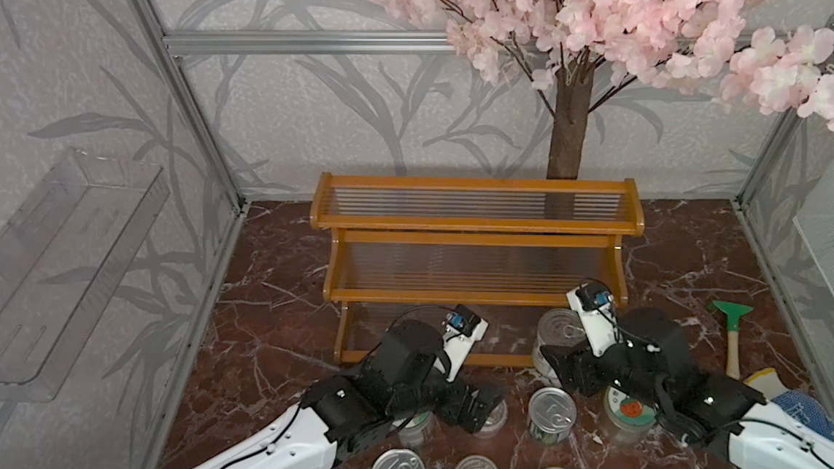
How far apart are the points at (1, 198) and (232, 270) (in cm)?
47.1
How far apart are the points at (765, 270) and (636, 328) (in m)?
0.701
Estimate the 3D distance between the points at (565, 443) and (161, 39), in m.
0.974
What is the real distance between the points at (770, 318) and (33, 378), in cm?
113.9
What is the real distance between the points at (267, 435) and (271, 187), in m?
0.843
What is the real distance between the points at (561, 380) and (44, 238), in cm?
72.5
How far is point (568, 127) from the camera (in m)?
0.847
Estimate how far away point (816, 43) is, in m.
0.435
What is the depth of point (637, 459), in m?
0.863
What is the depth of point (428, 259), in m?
1.118
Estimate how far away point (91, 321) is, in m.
0.654
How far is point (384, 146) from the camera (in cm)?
116.9
